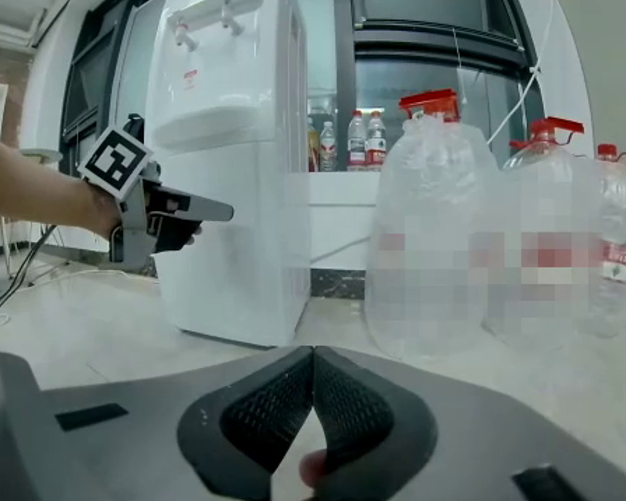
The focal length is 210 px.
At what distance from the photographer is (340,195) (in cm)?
58.3

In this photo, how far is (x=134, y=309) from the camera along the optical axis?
1.757 feet

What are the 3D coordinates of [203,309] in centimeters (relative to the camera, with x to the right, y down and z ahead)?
(-23.4, 12.8, 41.4)

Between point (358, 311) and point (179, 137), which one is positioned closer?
point (179, 137)

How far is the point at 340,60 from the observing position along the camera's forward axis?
0.694m

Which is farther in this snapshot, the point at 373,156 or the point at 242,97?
the point at 373,156

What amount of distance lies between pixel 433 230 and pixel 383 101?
814 millimetres

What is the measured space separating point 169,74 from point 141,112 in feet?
3.929

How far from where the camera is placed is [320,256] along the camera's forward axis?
2.059 ft

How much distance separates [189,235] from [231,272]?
12.0cm

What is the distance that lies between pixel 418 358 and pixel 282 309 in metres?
0.297

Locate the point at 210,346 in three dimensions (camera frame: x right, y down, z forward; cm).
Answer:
(-23.2, 21.8, 43.0)

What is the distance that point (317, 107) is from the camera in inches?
32.91

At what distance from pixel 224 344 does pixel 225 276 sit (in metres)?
0.177

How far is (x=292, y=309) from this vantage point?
0.436m

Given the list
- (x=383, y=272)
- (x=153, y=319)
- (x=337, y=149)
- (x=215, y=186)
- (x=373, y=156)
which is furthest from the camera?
(x=337, y=149)

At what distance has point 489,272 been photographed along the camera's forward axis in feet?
1.066

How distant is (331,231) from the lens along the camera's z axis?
607 millimetres

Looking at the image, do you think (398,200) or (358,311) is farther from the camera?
(358,311)

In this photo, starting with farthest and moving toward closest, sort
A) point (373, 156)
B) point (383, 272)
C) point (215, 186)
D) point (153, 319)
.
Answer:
1. point (373, 156)
2. point (153, 319)
3. point (383, 272)
4. point (215, 186)

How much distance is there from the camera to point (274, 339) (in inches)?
15.74

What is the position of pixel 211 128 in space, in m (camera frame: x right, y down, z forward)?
(-0.169, -0.203, 0.300)

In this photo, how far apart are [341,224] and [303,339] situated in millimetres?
325
